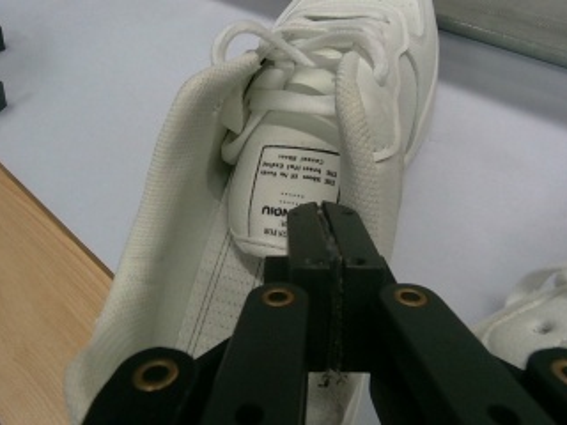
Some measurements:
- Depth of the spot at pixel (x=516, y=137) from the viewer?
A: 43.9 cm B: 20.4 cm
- B
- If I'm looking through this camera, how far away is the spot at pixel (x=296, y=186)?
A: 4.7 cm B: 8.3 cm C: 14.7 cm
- C
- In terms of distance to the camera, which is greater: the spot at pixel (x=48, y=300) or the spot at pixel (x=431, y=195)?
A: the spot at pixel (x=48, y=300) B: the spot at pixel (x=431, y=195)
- A
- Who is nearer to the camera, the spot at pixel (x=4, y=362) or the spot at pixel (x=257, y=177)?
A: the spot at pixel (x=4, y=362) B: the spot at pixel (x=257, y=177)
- B
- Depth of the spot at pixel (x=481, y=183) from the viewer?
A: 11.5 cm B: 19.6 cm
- B
